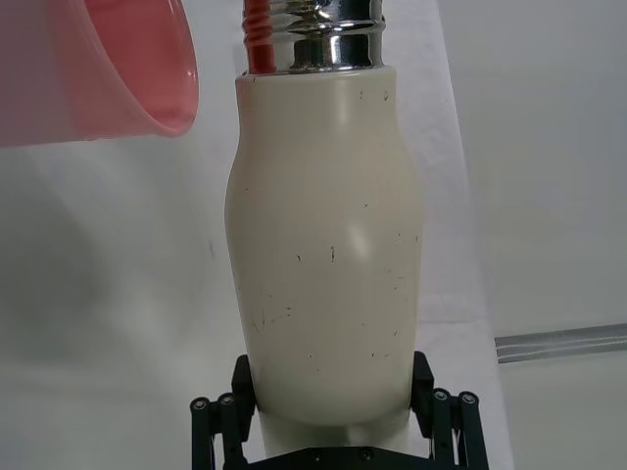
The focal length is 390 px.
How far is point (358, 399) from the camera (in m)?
0.142
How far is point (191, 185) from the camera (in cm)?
31.6
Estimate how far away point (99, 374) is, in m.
0.183
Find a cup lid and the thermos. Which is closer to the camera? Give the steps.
Cup lid: at (93, 69), depth ≈ 8.7 cm
Thermos: at (328, 255), depth ≈ 11.7 cm
Depths: 8.7 < 11.7
Closer to the camera: cup lid
